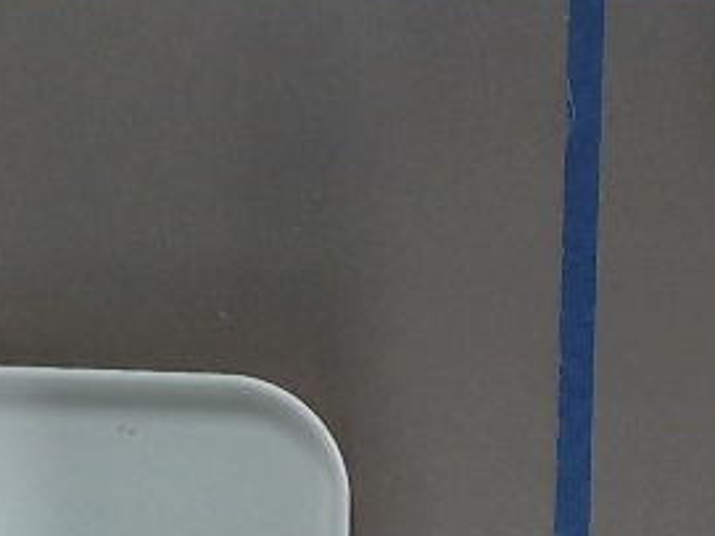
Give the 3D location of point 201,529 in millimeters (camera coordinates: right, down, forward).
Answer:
(-45, 75, 350)

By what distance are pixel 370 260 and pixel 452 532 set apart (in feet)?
0.27

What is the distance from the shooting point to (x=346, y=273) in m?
0.35

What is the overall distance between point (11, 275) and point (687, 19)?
0.21m

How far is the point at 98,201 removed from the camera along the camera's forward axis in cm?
36.1

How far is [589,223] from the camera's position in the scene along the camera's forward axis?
13.61 inches

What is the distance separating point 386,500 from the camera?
1.141 feet

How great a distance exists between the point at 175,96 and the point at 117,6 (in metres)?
0.03

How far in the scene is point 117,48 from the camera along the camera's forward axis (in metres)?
0.36

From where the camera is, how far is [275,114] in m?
0.36

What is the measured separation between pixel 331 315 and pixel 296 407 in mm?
29

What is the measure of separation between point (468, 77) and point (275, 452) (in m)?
0.12

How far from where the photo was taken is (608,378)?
34.3 centimetres

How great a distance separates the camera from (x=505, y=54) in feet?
1.15

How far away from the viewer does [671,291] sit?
343 millimetres

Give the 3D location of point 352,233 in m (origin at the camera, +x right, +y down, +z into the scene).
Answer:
(-0.001, -0.010, 0.353)

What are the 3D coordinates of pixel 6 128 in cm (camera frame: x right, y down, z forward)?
(-10.1, -4.0, 36.5)

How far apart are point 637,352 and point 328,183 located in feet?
0.33
